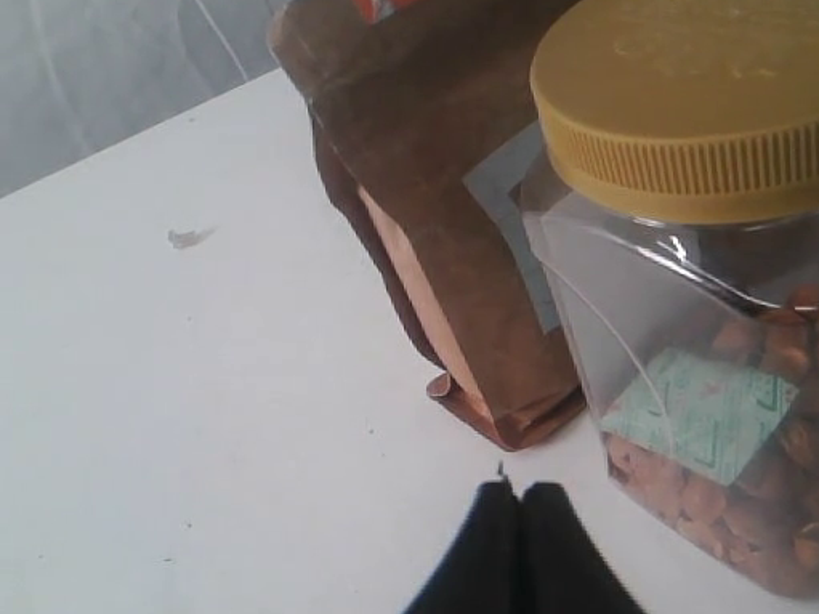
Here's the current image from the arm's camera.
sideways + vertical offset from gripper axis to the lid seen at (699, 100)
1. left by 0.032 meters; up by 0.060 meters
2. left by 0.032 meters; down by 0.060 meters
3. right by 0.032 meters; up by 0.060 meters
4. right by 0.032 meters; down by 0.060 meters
3
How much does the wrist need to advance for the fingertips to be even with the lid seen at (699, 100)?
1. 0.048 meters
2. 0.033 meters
1
